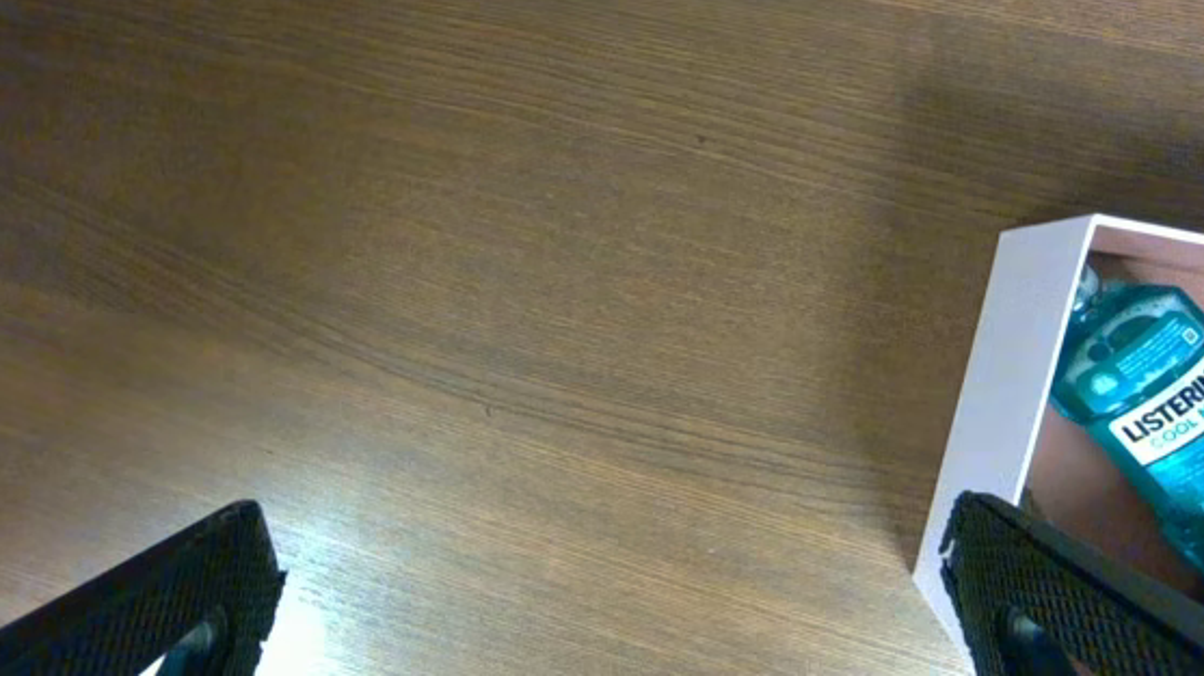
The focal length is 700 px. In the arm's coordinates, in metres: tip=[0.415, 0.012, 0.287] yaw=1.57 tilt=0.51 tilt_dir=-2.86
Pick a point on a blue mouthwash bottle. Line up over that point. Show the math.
Blue mouthwash bottle: pixel (1164, 398)
Where the gripper would land: (701, 366)
Error right in the picture ≈ 0.212 m
Error up in the picture ≈ -0.009 m
Picture right, in the arm's axes = (cos(yaw), sin(yaw)) = (cos(1.57), sin(1.57)) = (0.001, 1.000)
Picture up, in the arm's axes = (-sin(yaw), cos(yaw)) = (-1.000, 0.001)
Move = error right · picture right + error up · picture up = 0.212 · (0.001, 1.000) + (-0.009) · (-1.000, 0.001) = (0.009, 0.212) m
New position = tip + move = (0.415, 0.012) + (0.009, 0.212) = (0.424, 0.224) m
Distance to move = √(0.009² + 0.212²) = 0.212 m
Lined up already (within 0.02 m)? 0.212 ≥ 0.02, so no
